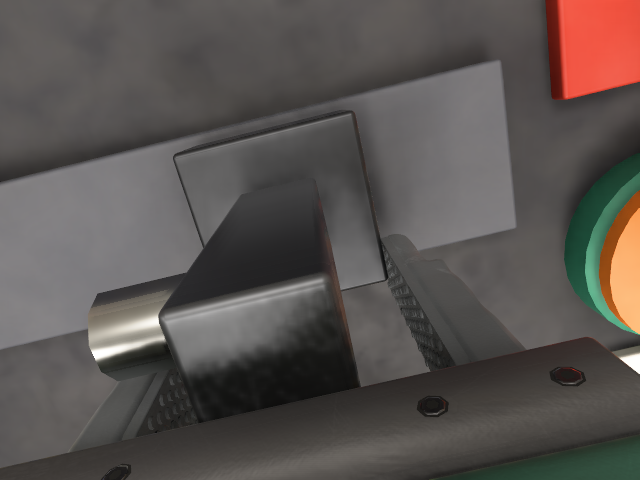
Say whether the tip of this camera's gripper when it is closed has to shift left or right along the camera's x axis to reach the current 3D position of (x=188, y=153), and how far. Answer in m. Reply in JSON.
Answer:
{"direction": "left", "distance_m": 0.042}

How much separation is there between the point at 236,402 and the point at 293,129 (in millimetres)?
107

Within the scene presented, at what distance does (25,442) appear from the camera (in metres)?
0.254

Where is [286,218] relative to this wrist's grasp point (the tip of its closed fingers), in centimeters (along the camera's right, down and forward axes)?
(-0.2, -2.4, -7.7)

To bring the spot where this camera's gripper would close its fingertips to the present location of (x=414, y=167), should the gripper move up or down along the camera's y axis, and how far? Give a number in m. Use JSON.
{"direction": "up", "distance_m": 0.052}

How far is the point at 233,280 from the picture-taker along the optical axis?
0.075 meters

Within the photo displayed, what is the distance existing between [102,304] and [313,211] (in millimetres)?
54

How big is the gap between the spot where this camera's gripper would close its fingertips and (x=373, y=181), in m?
0.057

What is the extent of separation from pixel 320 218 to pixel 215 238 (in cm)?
2.7

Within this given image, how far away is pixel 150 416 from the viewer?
0.331 ft

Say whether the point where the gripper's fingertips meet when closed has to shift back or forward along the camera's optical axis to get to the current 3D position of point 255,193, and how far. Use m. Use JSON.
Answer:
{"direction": "back", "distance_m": 0.030}

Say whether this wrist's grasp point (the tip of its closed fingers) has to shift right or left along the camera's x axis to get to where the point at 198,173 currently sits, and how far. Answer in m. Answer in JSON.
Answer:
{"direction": "left", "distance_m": 0.039}

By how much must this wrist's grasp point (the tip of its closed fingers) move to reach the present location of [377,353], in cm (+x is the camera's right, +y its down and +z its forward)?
(4.0, 4.7, 6.1)

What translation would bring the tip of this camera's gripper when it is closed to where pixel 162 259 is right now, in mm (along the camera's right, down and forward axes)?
(-70, -9, 22)

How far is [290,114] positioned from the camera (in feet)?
0.619

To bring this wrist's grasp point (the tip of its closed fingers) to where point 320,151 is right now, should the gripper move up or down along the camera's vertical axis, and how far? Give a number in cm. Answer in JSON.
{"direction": "up", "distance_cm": 5.1}

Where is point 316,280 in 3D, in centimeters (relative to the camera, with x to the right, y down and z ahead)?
(-0.1, 0.7, 6.8)

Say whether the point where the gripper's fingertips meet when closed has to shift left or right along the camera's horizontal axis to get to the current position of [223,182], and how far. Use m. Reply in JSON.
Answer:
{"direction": "left", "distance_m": 0.030}

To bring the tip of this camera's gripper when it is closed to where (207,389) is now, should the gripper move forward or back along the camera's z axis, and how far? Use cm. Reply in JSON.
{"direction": "back", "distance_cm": 11.1}

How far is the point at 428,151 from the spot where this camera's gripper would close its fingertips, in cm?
8.3
